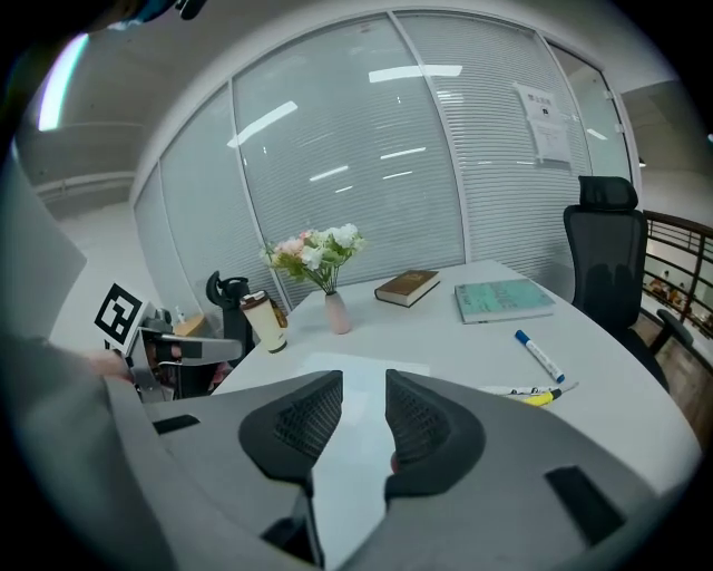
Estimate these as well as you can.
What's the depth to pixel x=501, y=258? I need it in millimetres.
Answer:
758 mm.
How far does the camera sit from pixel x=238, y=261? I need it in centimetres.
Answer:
101.2 cm.
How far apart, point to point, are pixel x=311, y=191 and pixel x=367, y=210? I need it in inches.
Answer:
12.3 in.
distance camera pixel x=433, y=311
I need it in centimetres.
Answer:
49.2 cm.
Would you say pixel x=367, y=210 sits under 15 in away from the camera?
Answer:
No.
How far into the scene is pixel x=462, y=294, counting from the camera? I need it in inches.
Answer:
18.2 in.
